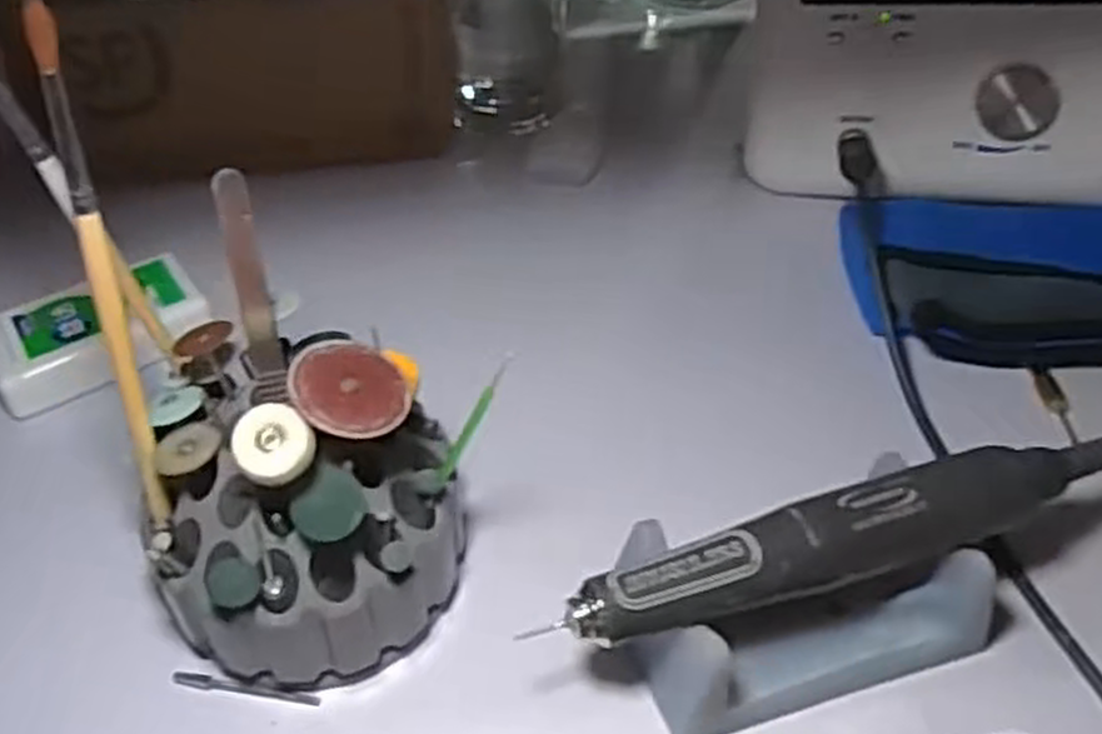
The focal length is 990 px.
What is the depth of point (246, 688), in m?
0.317
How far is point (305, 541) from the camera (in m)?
0.271
